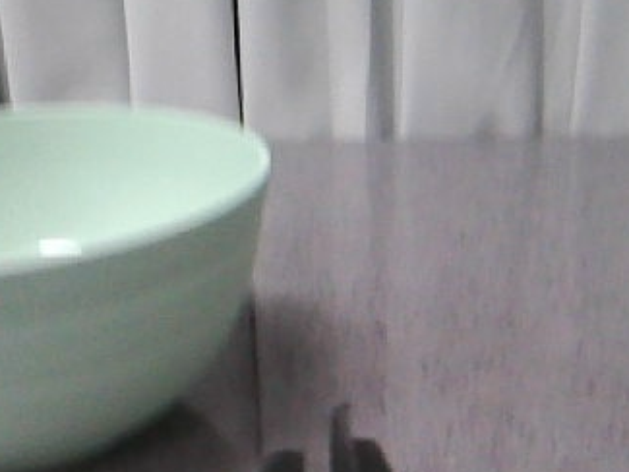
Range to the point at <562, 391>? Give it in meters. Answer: That's 0.377 meters.
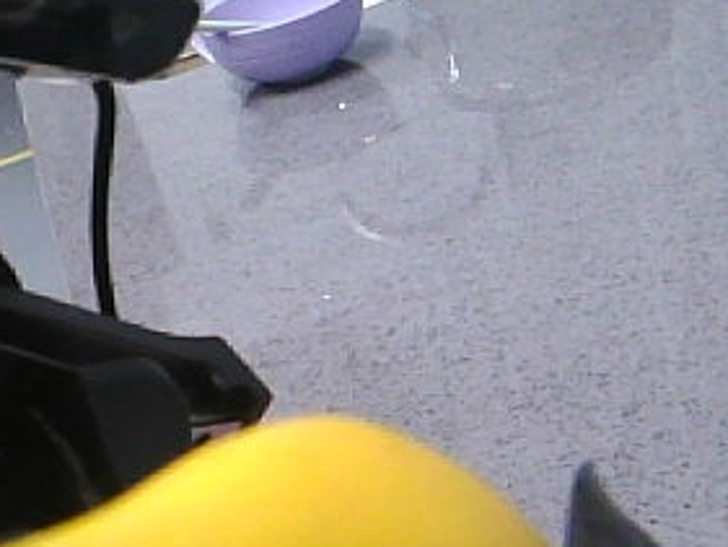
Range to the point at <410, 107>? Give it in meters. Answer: That's 0.846 meters.
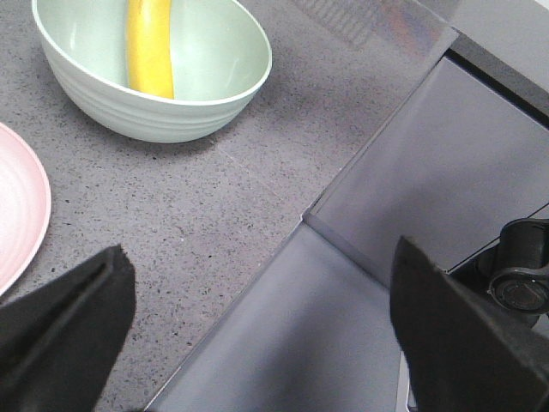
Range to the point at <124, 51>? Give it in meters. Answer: That's 0.432 meters.
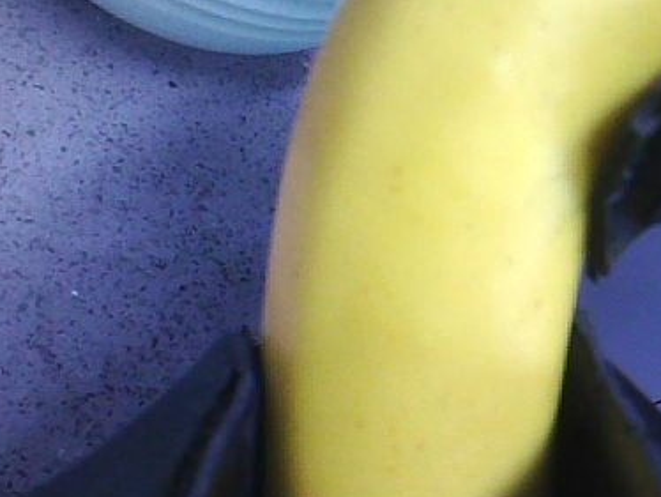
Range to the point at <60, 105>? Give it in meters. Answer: That's 0.319 meters.
